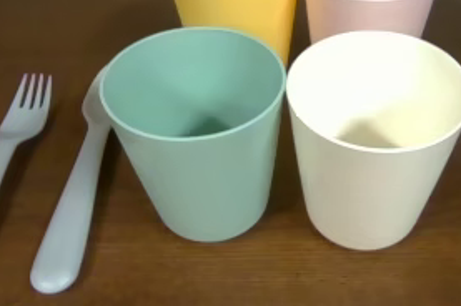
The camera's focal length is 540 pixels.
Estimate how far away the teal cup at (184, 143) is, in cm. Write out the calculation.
True span ≈ 9.8 cm
Edge pixels: (173, 230), (200, 28)
Span in pixels = √((200 − 173)² + (230 − 28)²) = 204 px
Distance = focal length × true span / span in pixels = 540 × 9.8 / 204 = 25.9 cm
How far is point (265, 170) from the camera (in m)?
0.246
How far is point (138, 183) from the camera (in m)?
0.299
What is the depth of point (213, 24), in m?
0.291
